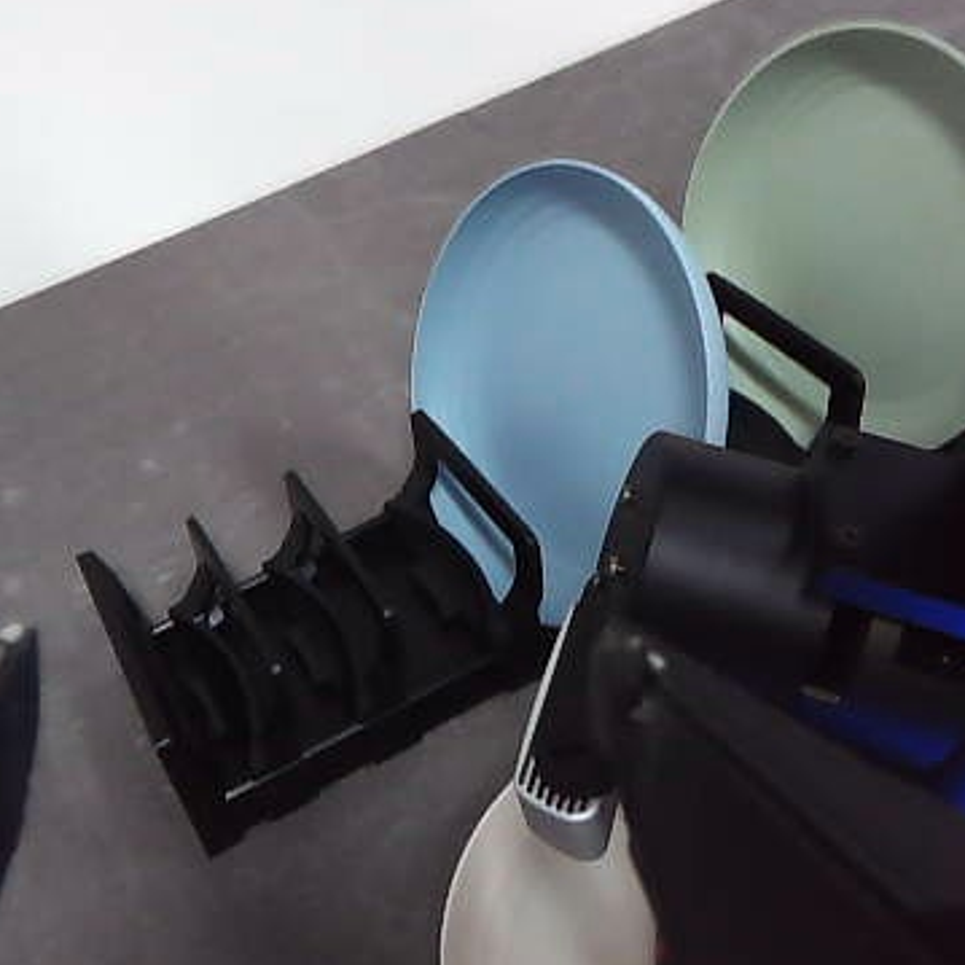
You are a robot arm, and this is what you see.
- How far must I push the gripper forward so the fingertips line up with the light blue plate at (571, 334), in millimeters?
- 423 millimetres
- how far left-right is the light blue plate relative to the hand
Use millimeters.
- 113 millimetres to the right
